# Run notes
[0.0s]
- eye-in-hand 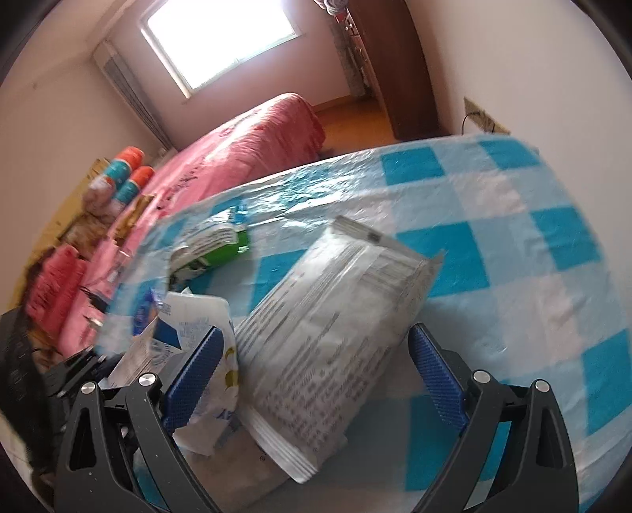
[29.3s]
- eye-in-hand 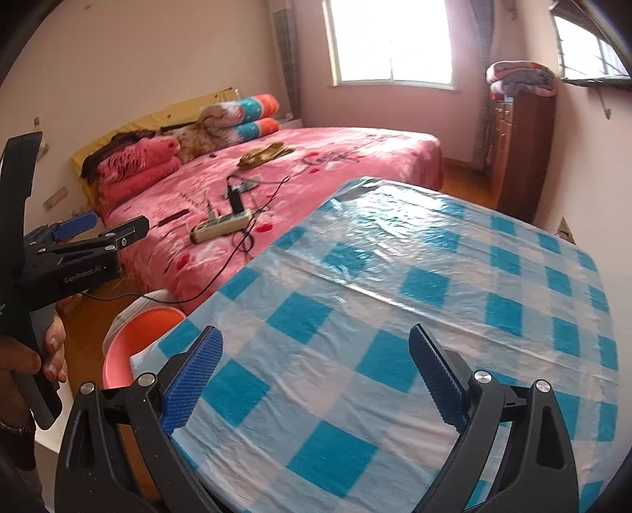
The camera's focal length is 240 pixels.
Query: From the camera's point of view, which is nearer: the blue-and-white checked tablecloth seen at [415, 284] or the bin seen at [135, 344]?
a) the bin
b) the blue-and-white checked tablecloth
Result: b) the blue-and-white checked tablecloth
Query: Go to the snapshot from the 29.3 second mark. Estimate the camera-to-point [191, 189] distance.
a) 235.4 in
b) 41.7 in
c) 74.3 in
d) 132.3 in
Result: b) 41.7 in
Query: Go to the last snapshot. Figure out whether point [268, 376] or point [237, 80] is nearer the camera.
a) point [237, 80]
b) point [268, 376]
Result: b) point [268, 376]
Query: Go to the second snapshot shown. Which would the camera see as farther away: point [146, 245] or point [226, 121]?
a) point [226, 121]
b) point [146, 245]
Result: a) point [226, 121]
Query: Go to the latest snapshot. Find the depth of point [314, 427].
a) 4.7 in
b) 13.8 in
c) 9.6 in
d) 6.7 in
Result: d) 6.7 in
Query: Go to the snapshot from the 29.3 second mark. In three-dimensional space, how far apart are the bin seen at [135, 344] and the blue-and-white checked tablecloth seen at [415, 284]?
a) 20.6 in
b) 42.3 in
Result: a) 20.6 in
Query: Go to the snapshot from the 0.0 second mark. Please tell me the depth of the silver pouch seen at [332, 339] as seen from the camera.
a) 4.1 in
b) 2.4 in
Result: a) 4.1 in
